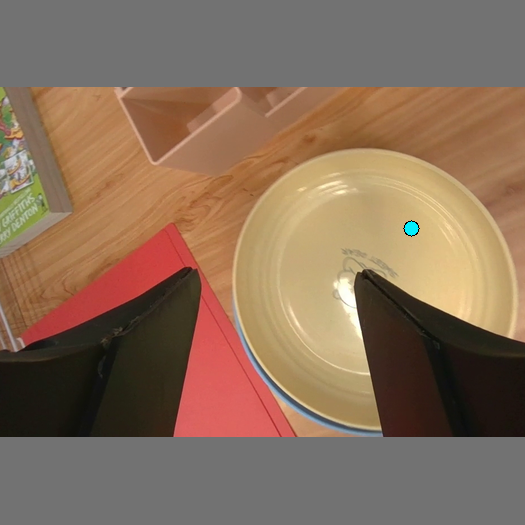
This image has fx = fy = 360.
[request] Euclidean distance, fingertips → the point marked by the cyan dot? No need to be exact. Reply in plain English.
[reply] I'd put it at 165 millimetres.
